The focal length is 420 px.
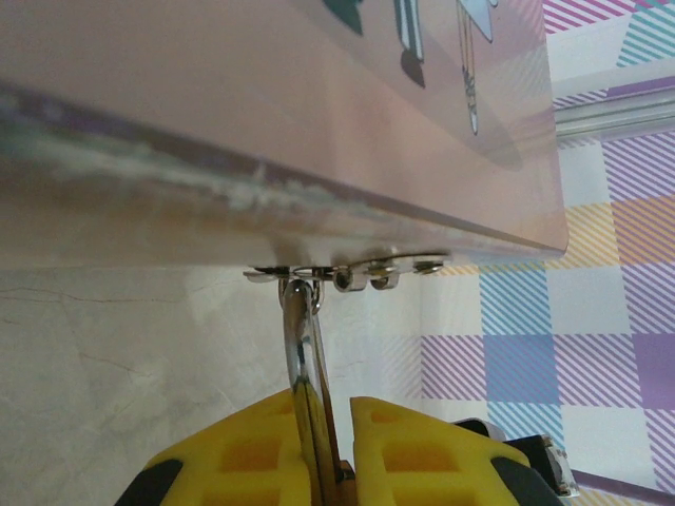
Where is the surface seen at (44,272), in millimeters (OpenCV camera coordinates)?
(-76, 5, 109)

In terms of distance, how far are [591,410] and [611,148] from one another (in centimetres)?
35.4

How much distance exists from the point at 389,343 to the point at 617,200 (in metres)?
0.391

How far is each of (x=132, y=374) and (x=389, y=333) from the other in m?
0.306

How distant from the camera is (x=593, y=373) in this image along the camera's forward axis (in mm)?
514

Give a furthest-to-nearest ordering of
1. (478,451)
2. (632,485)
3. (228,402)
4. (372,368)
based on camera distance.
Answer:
(632,485) > (372,368) > (228,402) > (478,451)

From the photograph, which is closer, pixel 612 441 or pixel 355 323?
pixel 355 323

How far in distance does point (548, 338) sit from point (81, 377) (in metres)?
0.562

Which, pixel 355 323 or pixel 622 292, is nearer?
pixel 355 323

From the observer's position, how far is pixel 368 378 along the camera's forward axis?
0.342 meters

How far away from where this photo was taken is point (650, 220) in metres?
0.530

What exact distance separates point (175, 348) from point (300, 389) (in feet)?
0.328

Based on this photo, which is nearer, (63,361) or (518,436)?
(63,361)

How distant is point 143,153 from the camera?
0.033m

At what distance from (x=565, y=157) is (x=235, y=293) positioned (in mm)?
577

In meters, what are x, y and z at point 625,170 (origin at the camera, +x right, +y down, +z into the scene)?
(0.400, -0.114, 0.556)

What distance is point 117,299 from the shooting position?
12.9cm

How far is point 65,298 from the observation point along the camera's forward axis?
11.4 centimetres

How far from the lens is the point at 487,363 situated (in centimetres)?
56.4

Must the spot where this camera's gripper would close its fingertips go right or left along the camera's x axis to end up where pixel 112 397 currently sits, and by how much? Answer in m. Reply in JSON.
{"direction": "left", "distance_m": 0.067}

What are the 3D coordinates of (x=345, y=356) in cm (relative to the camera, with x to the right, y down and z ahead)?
(1.0, 7.5, 30.1)

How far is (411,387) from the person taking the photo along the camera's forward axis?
48.1 cm

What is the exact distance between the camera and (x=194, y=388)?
0.158 m

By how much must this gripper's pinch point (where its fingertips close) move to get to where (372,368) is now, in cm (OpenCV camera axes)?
(3.5, 6.3, 26.3)

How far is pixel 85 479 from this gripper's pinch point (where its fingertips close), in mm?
79

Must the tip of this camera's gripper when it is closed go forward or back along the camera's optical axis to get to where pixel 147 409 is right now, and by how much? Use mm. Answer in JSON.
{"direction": "forward", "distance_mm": 44}

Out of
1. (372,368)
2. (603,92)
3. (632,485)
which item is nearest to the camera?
(372,368)
